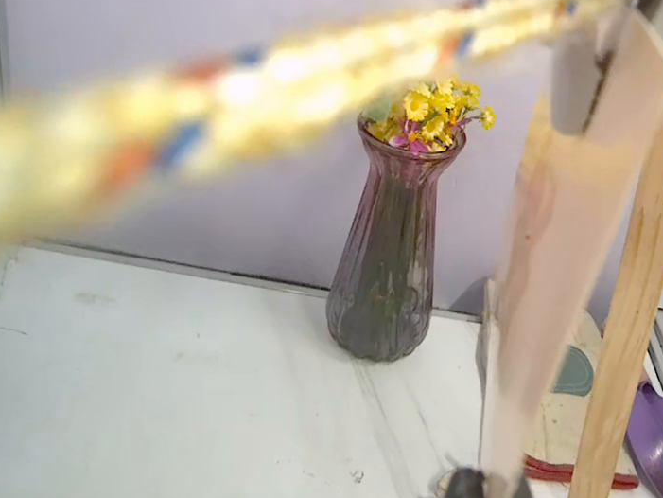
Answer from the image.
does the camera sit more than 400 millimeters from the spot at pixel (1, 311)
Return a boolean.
True
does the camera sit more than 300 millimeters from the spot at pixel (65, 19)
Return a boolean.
True
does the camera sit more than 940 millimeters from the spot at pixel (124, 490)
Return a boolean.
False
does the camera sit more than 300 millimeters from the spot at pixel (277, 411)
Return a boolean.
True
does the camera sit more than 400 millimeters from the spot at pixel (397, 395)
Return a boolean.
True
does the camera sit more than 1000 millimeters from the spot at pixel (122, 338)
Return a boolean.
False
